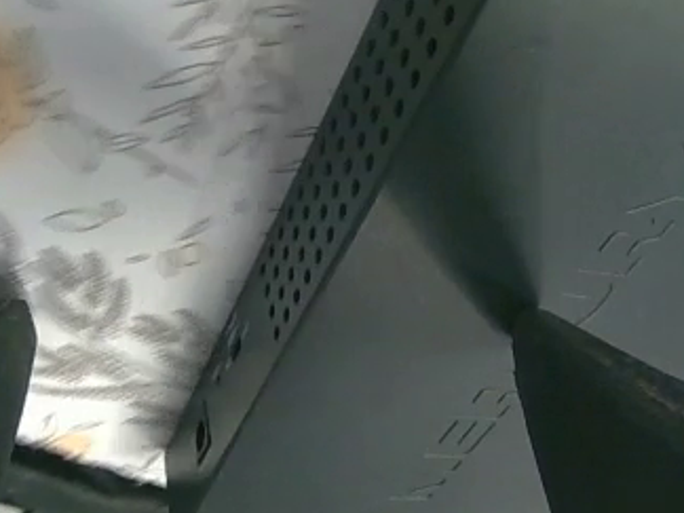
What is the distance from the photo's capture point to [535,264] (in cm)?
13.7

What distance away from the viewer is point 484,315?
5.66 inches

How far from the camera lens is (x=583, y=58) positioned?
0.108m

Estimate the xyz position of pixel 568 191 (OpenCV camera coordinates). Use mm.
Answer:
(34, -10, 126)

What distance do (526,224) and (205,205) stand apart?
54 millimetres

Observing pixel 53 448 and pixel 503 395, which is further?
pixel 53 448

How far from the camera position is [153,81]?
12.1 cm

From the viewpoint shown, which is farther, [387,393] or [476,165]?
[387,393]

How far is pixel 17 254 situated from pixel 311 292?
2.00 inches

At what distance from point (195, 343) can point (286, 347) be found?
0.130 feet

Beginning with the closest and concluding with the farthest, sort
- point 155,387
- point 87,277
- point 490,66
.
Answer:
point 490,66
point 87,277
point 155,387

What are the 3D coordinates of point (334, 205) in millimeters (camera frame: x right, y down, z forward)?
(-1, -8, 129)

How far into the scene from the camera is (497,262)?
5.29 inches

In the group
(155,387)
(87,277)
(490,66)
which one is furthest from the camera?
(155,387)

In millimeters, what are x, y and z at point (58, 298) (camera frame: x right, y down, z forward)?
(-52, 8, 149)

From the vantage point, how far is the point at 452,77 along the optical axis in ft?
0.350

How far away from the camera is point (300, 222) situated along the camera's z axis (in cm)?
14.1

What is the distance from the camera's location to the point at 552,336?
0.132 m

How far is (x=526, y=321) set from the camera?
146 mm

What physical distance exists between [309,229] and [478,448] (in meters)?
0.067

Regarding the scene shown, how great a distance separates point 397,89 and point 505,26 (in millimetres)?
18

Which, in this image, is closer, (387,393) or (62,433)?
(387,393)

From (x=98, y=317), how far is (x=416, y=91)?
0.081 meters
